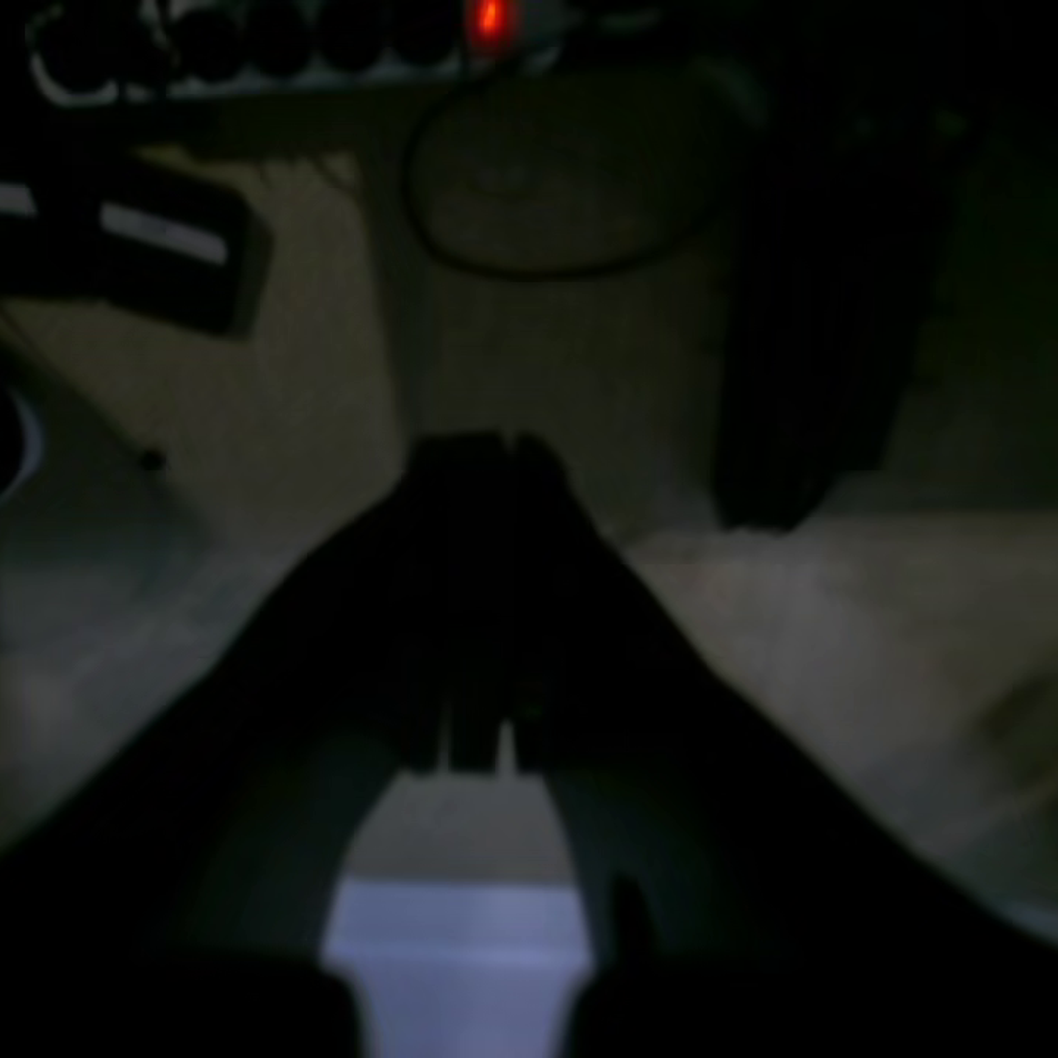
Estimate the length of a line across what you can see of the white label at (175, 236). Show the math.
Actual size ≈ 9.3 cm
Edge pixels: (101, 214), (228, 252)
Size in the image = √((228 − 101)² + (252 − 214)²) = 133 px
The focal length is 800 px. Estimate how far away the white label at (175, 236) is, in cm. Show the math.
Distance = focal length × actual size ÷ size in the image = 800 × 9.3 ÷ 133 = 55.9 cm
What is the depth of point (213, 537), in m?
0.818
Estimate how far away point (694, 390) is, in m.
0.681
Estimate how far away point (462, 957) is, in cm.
113.8
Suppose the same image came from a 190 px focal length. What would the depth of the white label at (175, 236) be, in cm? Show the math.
Distance = focal length × actual size ÷ size in the image = 190 × 9.3 ÷ 133 = 13.3 cm
